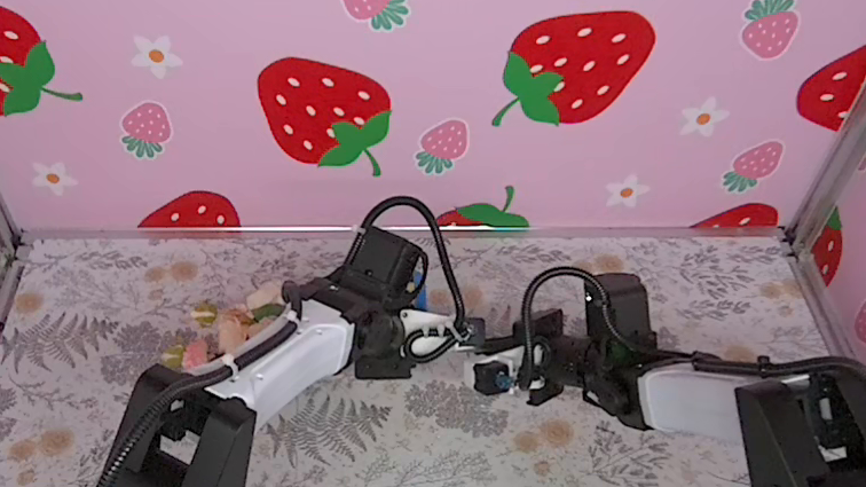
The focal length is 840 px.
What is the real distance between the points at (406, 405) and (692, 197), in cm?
54.9
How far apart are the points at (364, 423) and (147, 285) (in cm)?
38.0
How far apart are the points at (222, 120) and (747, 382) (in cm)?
75.3
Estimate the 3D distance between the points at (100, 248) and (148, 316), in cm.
15.4
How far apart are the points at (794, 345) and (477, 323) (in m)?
0.49
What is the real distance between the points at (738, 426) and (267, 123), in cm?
74.1
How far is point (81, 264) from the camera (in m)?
1.20
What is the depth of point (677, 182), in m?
1.21
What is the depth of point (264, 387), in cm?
63.9
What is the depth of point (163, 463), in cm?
61.6
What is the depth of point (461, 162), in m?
1.18
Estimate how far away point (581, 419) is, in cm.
103.2
